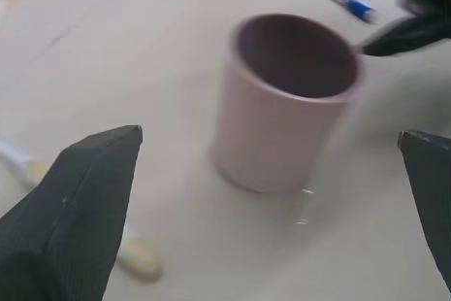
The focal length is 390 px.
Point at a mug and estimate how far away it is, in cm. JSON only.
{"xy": [285, 101], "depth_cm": 18.9}
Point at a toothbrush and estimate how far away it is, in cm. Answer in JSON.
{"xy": [33, 174], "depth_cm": 23.3}
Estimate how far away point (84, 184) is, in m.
0.067
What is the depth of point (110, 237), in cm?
7.8
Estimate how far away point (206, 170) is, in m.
0.250
